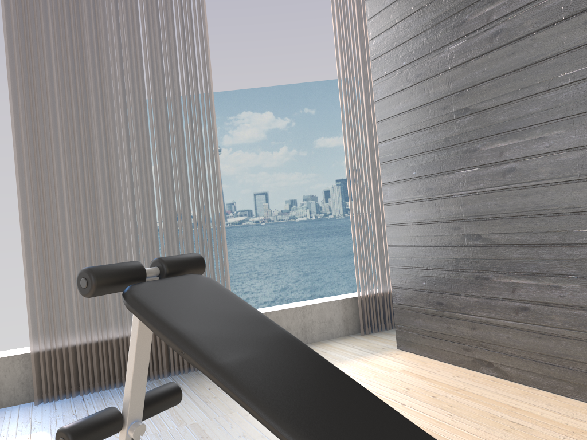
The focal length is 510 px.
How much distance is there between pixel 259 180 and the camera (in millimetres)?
32549

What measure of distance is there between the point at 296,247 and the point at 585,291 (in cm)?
3045

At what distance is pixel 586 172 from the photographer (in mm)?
1956

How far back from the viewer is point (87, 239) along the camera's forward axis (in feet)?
9.18

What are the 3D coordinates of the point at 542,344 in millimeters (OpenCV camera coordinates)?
(1071, 536, 2185)

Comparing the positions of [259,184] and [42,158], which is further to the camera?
[259,184]

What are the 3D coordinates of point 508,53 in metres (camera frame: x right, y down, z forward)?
(0.94, -0.73, 2.23)

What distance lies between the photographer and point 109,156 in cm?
285

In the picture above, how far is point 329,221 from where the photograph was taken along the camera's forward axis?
106ft

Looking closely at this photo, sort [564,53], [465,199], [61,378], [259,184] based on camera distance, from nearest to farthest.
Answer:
[564,53]
[465,199]
[61,378]
[259,184]

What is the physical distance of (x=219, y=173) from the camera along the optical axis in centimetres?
314

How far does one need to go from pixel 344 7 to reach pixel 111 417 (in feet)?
10.1

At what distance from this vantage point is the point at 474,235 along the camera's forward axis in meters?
2.48

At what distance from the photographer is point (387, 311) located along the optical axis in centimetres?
365

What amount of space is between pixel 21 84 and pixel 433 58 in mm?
2172

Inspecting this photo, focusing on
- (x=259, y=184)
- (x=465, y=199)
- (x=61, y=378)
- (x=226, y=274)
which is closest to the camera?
(x=465, y=199)

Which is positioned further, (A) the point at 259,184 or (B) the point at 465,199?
(A) the point at 259,184

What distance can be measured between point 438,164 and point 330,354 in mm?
1314

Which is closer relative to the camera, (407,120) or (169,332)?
(169,332)

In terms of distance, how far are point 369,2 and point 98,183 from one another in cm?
193

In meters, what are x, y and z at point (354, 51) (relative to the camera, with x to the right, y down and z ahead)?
(0.44, -1.20, 3.63)

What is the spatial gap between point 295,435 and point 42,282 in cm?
209

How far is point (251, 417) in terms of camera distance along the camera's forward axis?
86.1 inches
